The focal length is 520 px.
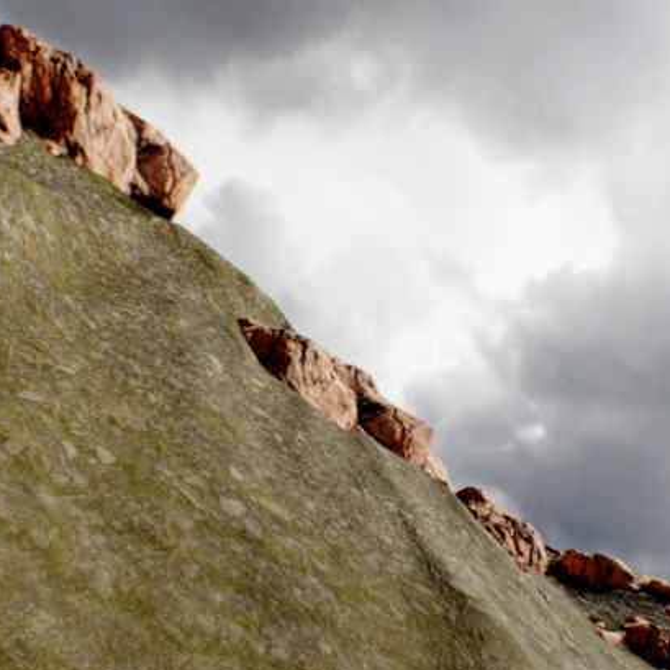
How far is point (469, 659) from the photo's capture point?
65.9 ft

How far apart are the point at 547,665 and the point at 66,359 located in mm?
27709

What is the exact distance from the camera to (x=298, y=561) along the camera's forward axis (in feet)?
71.0

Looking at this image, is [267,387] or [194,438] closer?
[194,438]

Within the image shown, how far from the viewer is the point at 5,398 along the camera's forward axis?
19419 mm

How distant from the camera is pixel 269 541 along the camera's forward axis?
21774mm

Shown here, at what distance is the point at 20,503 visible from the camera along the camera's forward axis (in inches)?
606

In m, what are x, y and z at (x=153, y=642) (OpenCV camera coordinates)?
(-4.68, 8.05, 13.59)

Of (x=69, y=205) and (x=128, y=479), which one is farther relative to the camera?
(x=69, y=205)

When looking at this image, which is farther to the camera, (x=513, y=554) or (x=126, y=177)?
(x=126, y=177)

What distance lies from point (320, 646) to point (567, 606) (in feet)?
126

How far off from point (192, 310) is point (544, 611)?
37.9 meters

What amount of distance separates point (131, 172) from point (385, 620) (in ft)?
212

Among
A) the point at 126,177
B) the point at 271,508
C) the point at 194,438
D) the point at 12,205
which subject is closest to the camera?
the point at 271,508

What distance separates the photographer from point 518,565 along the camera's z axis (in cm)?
4355

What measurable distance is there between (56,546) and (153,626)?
351 cm

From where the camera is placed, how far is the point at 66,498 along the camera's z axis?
17032 millimetres

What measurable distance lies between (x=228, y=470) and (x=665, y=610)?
1963 inches

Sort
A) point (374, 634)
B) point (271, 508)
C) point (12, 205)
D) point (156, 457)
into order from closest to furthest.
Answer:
point (374, 634) < point (156, 457) < point (271, 508) < point (12, 205)

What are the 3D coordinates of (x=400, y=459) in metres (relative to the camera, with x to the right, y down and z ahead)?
(6.73, 12.65, 51.57)

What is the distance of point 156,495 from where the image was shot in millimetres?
20305

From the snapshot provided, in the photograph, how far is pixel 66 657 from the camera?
38.3 ft

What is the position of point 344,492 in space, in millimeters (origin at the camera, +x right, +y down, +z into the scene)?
(731, 10124, 32902)
